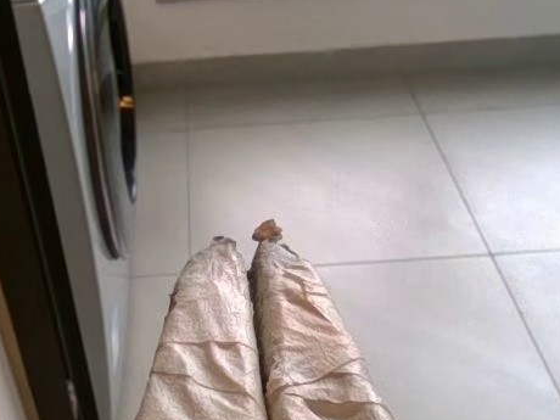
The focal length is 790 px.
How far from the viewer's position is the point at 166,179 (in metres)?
1.952

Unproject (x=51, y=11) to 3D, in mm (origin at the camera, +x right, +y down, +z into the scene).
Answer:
(-252, -217, 878)

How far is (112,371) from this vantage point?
119.9cm

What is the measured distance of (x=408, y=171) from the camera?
6.547 ft

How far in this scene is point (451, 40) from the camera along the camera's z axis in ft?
8.038

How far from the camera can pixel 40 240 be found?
23.54 inches

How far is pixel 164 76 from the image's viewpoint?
92.82 inches

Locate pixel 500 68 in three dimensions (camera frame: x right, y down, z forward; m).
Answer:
(0.639, -0.401, 2.489)

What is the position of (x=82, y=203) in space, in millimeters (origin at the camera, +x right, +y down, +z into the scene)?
(-248, -6, 979)

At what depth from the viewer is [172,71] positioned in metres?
2.358

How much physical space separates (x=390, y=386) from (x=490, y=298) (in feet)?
1.075

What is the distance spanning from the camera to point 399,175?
6.478ft

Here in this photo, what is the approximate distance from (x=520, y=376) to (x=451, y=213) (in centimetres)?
51.0

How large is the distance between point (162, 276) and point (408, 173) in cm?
68.7

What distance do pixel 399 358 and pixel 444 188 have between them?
0.600m

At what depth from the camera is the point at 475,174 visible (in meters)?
1.979

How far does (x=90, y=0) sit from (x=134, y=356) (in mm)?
673

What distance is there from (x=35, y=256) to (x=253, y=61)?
6.055 ft
